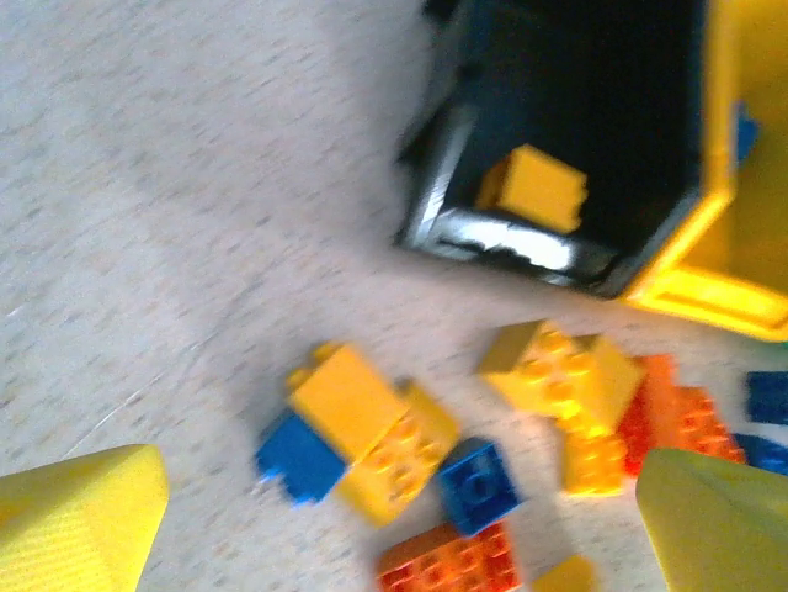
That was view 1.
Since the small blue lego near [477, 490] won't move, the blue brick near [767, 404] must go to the left in the image to meet it.
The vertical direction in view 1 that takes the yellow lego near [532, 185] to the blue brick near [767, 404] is down.
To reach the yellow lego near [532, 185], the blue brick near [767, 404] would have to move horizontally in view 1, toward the left.
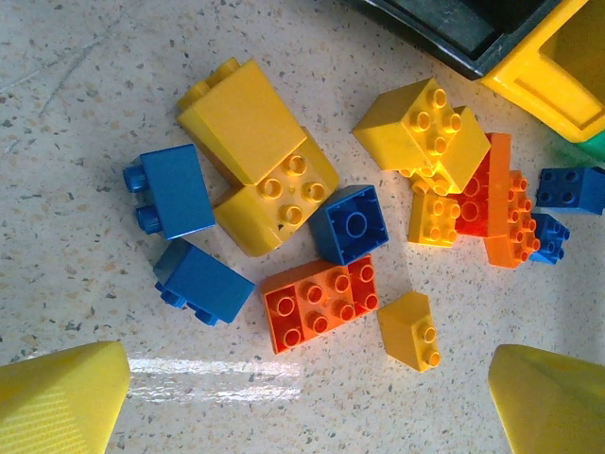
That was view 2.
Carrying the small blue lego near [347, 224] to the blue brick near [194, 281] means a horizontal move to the left in the frame.
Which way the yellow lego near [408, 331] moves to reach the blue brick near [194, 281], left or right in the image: left.
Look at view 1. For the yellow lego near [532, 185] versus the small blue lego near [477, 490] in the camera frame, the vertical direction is up.
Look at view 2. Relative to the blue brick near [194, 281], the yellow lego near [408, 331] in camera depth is farther.
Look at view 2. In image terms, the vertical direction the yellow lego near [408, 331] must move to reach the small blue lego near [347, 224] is up.
